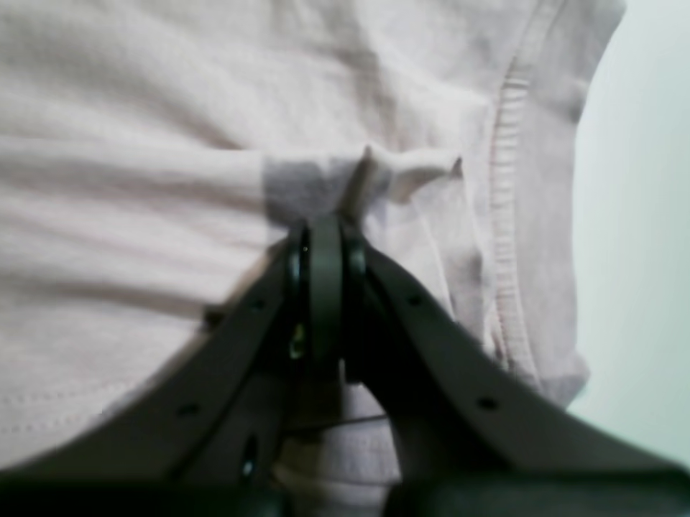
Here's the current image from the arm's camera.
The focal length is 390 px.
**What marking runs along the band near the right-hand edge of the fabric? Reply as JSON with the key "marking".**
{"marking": "a line of stitching"}

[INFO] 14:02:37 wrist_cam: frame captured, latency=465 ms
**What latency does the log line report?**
The log line reports a latency of 465 ms.

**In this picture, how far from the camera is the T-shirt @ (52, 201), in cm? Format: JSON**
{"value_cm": 10}

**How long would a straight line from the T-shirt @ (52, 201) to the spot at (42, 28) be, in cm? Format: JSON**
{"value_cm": 4}

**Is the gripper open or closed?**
The gripper looks closed, with its dark fingers together.

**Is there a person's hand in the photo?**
No, there is no person's hand in view.

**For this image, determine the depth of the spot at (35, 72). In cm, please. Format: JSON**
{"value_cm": 10}

